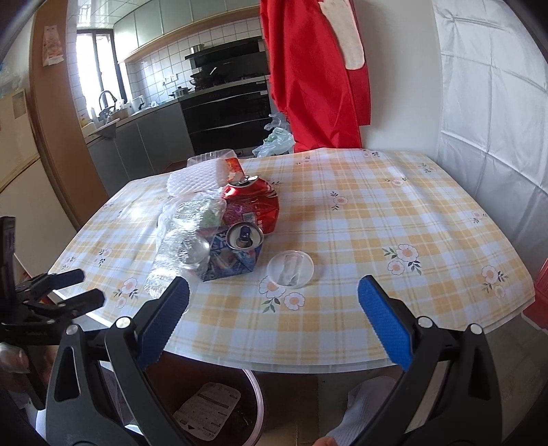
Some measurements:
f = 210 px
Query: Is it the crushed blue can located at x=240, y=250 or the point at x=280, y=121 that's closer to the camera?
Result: crushed blue can located at x=240, y=250
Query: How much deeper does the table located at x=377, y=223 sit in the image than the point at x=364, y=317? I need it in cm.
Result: 12.5
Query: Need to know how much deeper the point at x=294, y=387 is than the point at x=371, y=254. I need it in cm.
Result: 15.1
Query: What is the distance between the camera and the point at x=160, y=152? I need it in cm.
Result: 194.4
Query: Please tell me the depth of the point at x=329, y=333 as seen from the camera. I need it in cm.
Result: 21.3
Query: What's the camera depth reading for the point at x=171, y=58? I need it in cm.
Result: 184.0
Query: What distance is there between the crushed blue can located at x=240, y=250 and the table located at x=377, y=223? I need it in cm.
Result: 23.9
